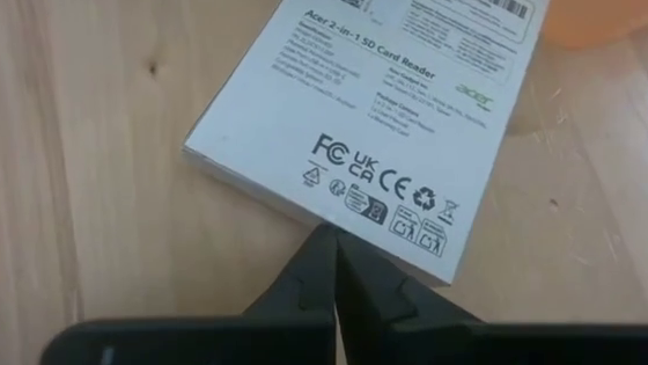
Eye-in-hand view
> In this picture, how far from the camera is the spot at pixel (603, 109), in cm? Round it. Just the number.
17
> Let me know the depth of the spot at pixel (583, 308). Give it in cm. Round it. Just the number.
15
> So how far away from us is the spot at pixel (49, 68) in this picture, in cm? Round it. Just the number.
12
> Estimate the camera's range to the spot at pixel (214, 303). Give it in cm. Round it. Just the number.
12
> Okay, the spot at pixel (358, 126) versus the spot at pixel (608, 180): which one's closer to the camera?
spot at pixel (358, 126)
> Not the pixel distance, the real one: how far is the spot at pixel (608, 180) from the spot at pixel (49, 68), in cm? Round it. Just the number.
22
